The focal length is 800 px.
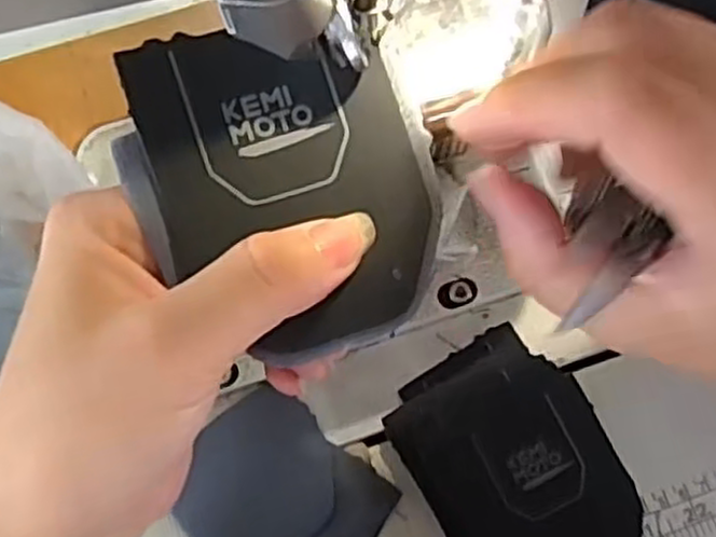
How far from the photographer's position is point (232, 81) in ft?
0.660

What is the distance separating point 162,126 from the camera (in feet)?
0.645

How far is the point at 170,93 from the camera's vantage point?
19.9 centimetres

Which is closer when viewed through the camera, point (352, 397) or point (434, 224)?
point (434, 224)

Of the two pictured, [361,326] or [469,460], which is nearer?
[361,326]

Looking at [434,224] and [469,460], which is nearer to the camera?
[434,224]

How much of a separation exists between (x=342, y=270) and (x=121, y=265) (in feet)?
0.168

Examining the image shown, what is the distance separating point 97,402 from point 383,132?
0.300 ft

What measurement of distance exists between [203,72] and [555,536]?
213mm

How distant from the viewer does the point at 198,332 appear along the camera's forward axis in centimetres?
17.1

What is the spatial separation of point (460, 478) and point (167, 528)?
130 millimetres

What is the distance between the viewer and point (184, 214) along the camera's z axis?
0.638 ft

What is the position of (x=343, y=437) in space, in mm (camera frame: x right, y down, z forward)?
(-6, 76, 354)

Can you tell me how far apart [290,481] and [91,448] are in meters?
0.176

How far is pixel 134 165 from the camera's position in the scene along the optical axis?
7.66 inches

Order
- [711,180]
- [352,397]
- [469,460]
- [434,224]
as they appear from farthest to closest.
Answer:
[352,397]
[469,460]
[434,224]
[711,180]

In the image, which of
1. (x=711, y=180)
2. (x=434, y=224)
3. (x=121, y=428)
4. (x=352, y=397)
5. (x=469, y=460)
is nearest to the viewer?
(x=711, y=180)

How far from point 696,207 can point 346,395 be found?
0.226 metres

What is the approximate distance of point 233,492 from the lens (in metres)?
0.335

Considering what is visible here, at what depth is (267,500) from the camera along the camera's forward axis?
13.19 inches

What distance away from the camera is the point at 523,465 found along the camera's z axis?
30.6 cm

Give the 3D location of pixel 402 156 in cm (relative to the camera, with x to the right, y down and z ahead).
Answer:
(1.1, -2.7, 19.8)

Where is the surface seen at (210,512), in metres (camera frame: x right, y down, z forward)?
(-0.061, 0.103, 0.333)
